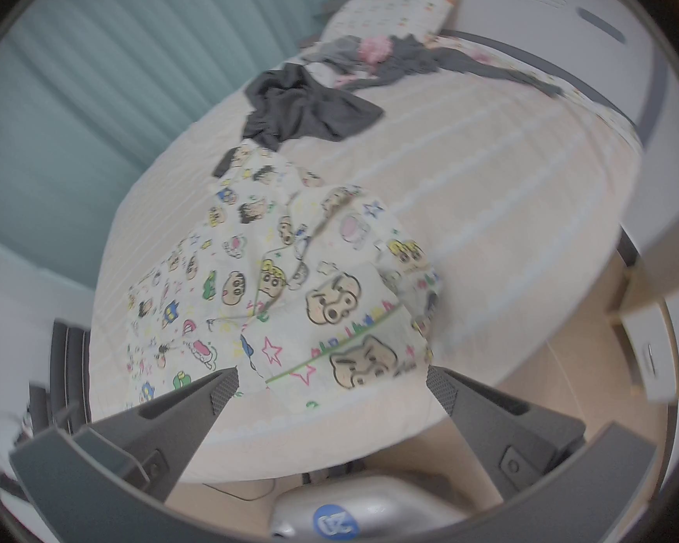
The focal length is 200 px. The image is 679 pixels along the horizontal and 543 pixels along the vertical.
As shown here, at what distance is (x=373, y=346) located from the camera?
0.154 meters

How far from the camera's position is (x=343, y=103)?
0.302 meters

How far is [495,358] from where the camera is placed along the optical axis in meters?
0.162

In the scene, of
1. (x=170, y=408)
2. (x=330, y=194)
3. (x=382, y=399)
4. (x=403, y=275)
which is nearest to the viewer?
(x=170, y=408)

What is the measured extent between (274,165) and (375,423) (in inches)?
15.40

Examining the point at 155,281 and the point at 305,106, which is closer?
the point at 305,106

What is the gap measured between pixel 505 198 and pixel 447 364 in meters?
0.210

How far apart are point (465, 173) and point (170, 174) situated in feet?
3.024

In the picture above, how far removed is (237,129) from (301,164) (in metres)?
0.379

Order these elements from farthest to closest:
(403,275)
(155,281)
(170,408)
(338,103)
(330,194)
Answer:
(155,281) > (338,103) > (330,194) > (403,275) > (170,408)

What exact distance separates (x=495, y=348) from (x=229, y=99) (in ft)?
4.250

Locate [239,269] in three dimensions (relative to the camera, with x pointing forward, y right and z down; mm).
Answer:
(266, -141, -3)

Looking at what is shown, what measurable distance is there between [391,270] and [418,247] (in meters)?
0.041

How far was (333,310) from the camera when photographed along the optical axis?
0.538 feet

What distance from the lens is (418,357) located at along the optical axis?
158mm

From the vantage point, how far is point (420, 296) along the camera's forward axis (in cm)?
19.1

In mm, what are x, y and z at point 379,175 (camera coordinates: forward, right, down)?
(267, 58, -135)

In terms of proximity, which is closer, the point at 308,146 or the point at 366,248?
the point at 366,248

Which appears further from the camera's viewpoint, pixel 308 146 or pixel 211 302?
pixel 308 146

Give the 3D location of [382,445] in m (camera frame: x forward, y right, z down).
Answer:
(0.162, 0.046, 0.174)

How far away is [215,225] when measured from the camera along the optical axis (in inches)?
12.73

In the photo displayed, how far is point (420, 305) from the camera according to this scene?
185 mm

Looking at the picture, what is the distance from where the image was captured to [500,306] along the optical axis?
0.563ft
